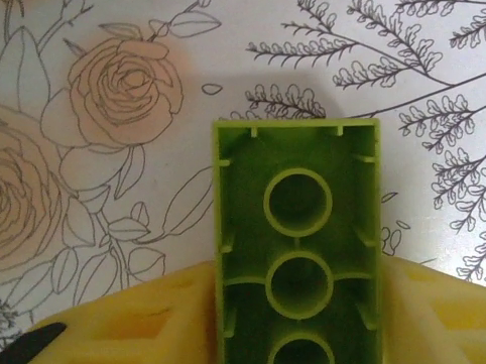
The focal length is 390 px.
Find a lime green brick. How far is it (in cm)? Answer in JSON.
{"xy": [297, 182], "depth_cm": 8.8}
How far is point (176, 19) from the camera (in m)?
0.09
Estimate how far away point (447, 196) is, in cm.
9.9
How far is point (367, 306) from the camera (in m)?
0.08
